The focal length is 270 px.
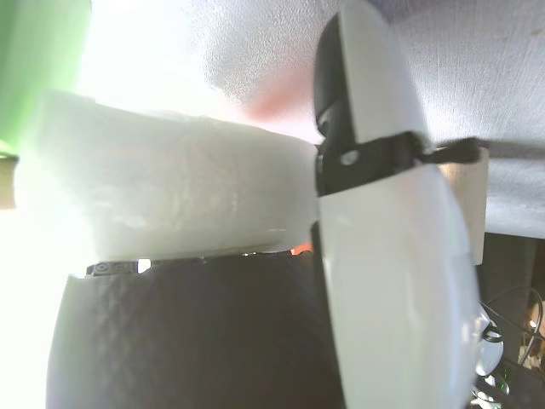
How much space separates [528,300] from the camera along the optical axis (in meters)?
0.711
